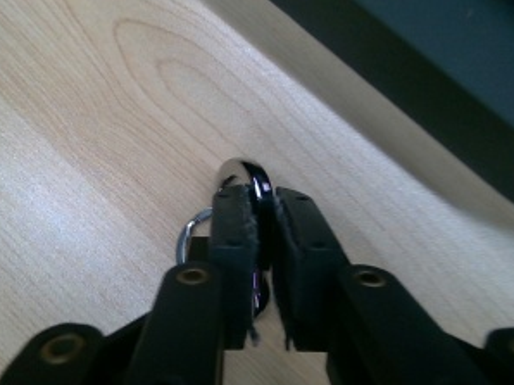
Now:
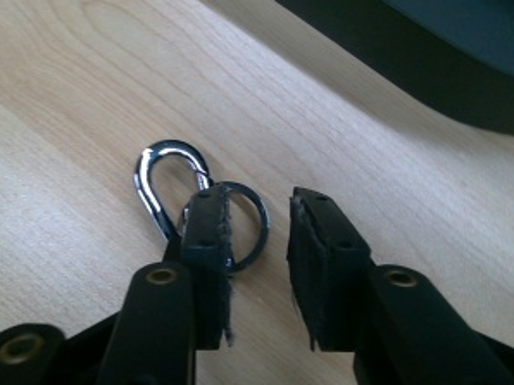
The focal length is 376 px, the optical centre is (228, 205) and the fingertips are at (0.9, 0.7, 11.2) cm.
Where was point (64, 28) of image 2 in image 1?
[137, 86]
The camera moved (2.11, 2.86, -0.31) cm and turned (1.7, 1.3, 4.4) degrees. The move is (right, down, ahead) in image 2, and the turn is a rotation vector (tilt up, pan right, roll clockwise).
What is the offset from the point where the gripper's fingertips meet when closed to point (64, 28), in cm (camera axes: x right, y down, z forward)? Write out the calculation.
Match in image 1: (137, 86)
Lens distortion: small
With the camera's turn undone = (137, 86) rotated by (-1.7, -1.3, -4.4) degrees = (120, 105)
Shift in y = 105 − 28 = 77 px
Pixels from centre = 105 − 205 = -100 px
Depth = (focal length × move down − pixels from centre × move ahead) ÷ shift = (376 × 2.86 − (-100) × (-0.31)) ÷ 77 = (1075.36 − 31) ÷ 77 = 1044.36 ÷ 77 = 13.6 cm
Right of the camera = (x − centre x) × depth ÷ focal length = (64 − 228) × 13.6 ÷ 376 = -5.9 cm
Down from the camera = (y − centre y) × depth ÷ focal length = (28 − 205) × 13.6 ÷ 376 = -6.4 cm
Offset = (right, down, depth) − fingertips = (-5.9, -6.4, 13.6) − (0.9, 0.7, 11.2) = (-6.8, -7.1, 2.4) cm
Would the fingertips close on that exact spot? no
